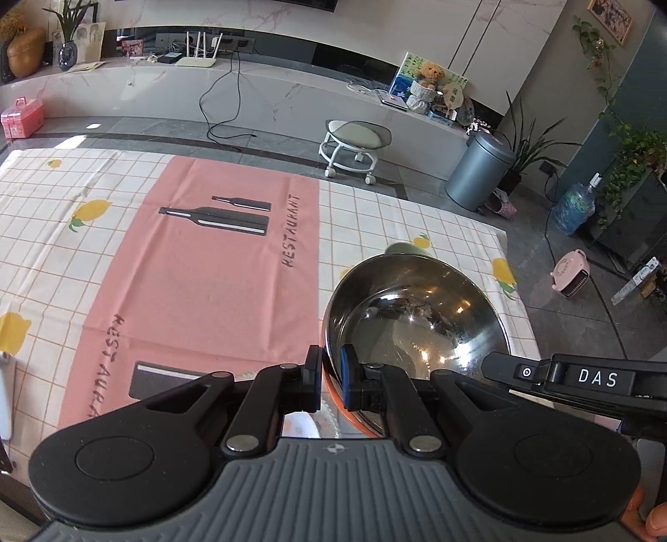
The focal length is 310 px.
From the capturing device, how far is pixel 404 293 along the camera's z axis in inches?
8.00

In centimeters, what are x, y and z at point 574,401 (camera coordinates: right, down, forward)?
(11.9, 6.1, 11.0)

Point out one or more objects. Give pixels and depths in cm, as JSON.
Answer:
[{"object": "counter", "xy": [125, 267], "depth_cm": 33.5}]

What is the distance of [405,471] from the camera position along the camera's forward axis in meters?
0.050

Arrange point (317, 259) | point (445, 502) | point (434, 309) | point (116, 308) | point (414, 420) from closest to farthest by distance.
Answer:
point (445, 502), point (414, 420), point (434, 309), point (116, 308), point (317, 259)

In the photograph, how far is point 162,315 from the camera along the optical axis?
1.037 feet

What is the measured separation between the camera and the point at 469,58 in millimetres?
1230

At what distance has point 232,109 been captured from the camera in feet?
4.219

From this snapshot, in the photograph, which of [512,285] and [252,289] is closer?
[252,289]

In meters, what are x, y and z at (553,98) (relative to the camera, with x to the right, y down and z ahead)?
(1.379, -1.125, 1.316)

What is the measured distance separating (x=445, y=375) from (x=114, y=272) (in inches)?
15.50

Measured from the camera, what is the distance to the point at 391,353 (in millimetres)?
193

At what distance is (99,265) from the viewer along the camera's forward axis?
0.323 m

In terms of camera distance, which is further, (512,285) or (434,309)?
(512,285)

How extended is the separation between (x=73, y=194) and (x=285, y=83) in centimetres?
114.6

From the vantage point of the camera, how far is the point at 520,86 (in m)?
1.307

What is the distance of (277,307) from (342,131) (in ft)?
3.267

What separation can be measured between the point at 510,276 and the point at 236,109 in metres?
1.370
